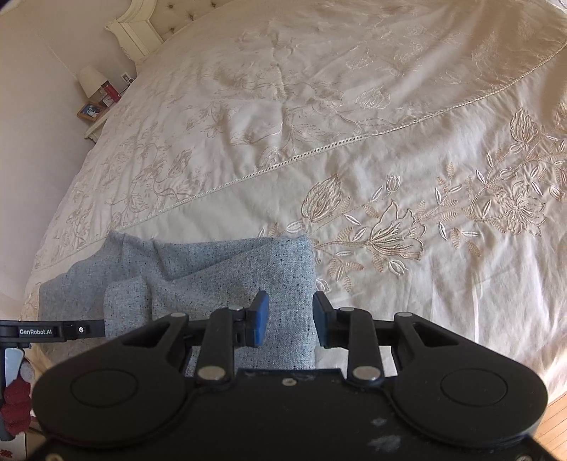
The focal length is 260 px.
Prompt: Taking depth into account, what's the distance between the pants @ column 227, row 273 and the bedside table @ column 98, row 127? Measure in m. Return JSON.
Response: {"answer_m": 1.914}

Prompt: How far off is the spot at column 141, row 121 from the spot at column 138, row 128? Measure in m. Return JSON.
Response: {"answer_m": 0.046}

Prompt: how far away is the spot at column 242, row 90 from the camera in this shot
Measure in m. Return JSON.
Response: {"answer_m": 0.480}

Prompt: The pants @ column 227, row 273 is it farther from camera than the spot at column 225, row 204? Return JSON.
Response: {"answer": false}

